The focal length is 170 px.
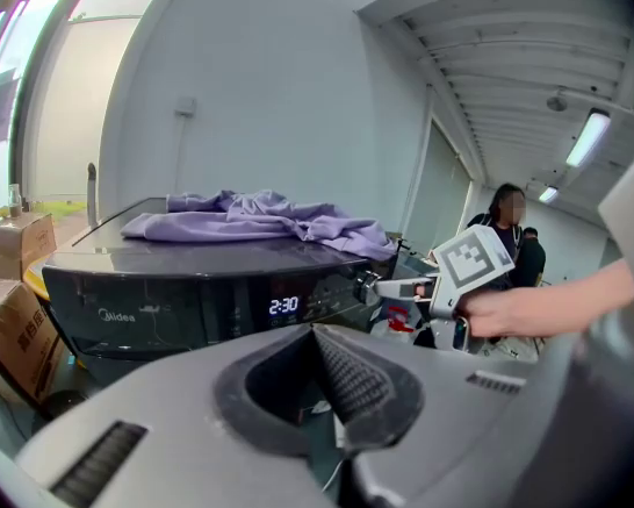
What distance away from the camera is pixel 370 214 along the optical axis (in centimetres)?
141.0

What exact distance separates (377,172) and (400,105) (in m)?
0.66

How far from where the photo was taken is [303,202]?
40.58 inches

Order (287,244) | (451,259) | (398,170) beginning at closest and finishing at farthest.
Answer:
(451,259), (287,244), (398,170)

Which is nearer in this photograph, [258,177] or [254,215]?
[254,215]

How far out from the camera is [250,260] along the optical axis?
0.684ft

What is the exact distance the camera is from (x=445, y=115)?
5.251 feet

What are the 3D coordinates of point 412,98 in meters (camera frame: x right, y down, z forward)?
(0.904, -1.422, 1.148)

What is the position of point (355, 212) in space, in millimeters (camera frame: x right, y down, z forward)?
(299, -319, 1299)

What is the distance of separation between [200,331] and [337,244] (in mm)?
244

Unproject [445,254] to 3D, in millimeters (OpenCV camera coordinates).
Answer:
(159, 2, 191)

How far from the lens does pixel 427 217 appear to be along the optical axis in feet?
7.64

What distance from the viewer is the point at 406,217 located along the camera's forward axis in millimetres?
1712

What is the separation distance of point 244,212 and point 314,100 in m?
0.90

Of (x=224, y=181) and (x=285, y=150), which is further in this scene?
(x=285, y=150)

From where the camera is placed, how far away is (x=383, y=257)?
315 millimetres

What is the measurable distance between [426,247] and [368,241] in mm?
3035

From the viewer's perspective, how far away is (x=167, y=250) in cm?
17.9

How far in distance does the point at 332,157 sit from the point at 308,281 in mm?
1005

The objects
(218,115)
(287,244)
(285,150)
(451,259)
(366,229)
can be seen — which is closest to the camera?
(451,259)

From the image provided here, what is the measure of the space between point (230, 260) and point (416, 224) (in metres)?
2.47

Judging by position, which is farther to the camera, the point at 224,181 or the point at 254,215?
the point at 224,181

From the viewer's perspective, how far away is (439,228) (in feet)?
9.28
